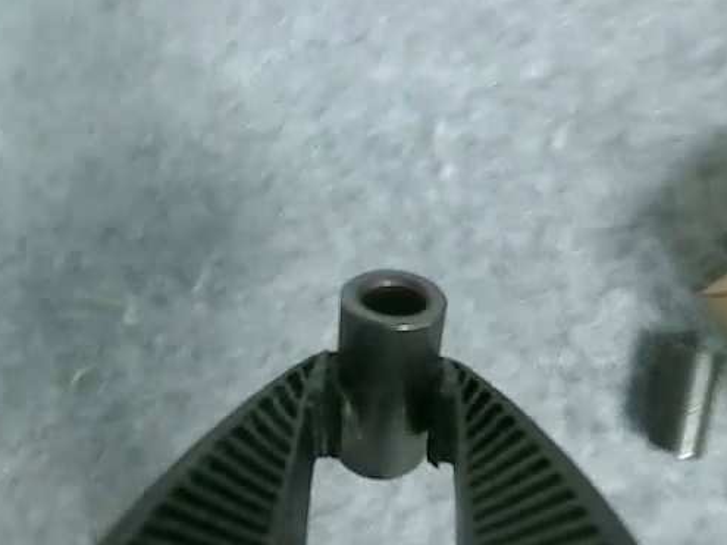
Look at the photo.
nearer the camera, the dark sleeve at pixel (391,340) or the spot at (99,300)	the dark sleeve at pixel (391,340)
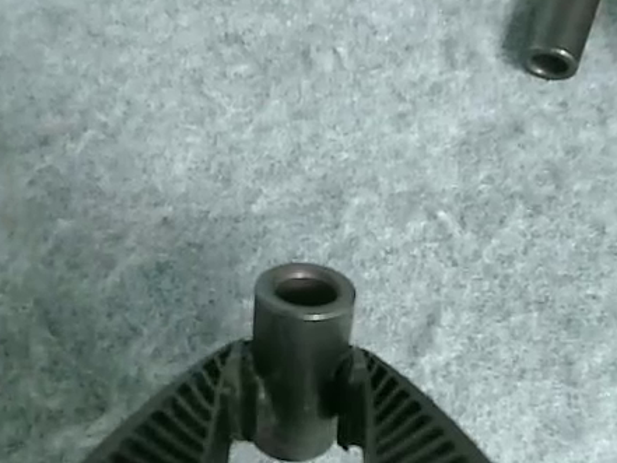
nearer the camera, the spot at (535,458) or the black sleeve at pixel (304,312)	the black sleeve at pixel (304,312)
